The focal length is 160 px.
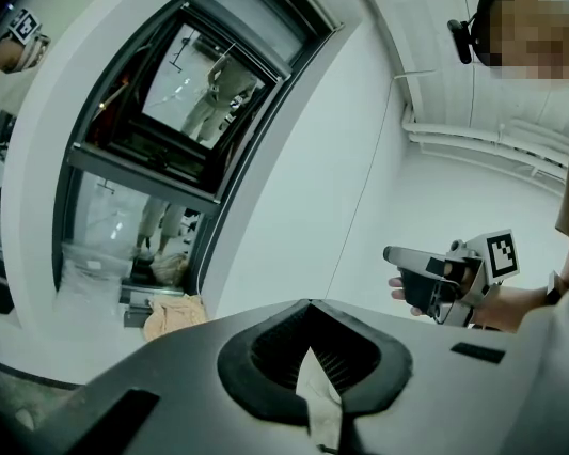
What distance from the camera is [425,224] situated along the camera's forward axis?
126.6cm

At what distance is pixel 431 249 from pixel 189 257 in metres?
2.069

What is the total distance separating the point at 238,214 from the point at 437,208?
1.817 meters

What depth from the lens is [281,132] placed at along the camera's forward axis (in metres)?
0.665

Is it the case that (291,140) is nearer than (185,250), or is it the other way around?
(291,140)

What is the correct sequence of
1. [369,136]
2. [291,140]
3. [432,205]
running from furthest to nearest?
[432,205] → [369,136] → [291,140]

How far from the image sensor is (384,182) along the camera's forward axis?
131.4cm

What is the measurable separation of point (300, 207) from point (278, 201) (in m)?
0.138

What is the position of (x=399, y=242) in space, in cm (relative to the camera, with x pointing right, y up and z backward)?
(118.3, -17.1, -141.2)

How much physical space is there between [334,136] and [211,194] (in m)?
0.706

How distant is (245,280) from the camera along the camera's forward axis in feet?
2.348

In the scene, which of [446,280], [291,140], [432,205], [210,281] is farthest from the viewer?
[432,205]

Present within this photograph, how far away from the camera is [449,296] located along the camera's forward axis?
159 millimetres

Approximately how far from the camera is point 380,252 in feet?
4.990

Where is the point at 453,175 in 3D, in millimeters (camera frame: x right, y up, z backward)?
(1767, 551, -1116)

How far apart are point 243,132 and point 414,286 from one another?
94.0cm

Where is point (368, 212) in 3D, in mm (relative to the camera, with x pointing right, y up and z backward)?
(721, 132, -1261)

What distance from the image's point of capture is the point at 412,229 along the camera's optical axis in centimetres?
134.8

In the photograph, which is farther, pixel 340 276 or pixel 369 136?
pixel 340 276

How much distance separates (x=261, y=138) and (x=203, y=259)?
0.710m

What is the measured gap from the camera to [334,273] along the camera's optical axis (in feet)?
3.997

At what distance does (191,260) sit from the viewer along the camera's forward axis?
1.006 m

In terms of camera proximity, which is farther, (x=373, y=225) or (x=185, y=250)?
(x=373, y=225)
